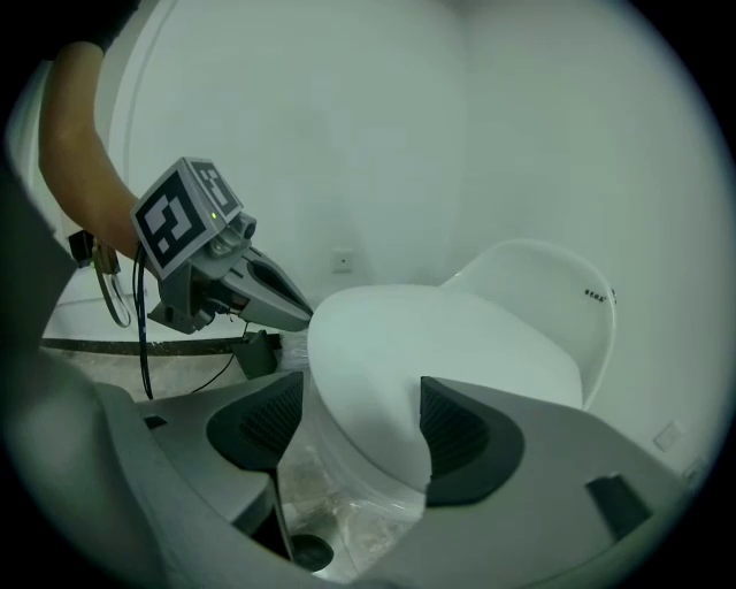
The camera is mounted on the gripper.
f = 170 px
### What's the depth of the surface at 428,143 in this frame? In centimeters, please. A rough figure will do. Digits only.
56

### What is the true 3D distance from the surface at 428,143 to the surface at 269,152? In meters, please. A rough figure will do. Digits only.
0.60

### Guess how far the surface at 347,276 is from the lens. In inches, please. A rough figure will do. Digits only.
27

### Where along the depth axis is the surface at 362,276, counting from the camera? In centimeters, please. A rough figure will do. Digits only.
71

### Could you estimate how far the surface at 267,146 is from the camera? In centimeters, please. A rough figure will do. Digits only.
39

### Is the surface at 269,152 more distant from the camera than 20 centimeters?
Yes.

